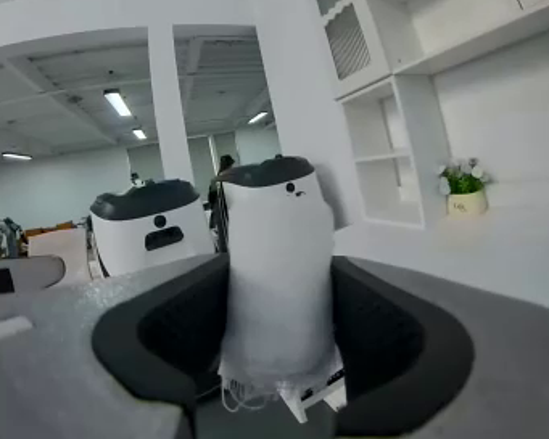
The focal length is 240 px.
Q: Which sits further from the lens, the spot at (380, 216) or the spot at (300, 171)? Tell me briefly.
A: It would be the spot at (300, 171).
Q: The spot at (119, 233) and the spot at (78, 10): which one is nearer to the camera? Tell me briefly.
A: The spot at (119, 233) is the nearer one.
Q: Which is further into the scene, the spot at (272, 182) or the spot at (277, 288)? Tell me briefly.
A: The spot at (272, 182) is the farther one.
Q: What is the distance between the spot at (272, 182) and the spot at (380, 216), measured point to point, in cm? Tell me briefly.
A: Straight line: 54.1 centimetres.
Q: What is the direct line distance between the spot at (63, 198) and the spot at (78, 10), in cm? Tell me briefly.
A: I'd say 535.7 centimetres.
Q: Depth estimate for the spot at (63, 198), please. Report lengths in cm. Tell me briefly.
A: I'd estimate 496.3 centimetres.
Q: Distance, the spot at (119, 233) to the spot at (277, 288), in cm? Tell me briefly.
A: Straight line: 105.1 centimetres.
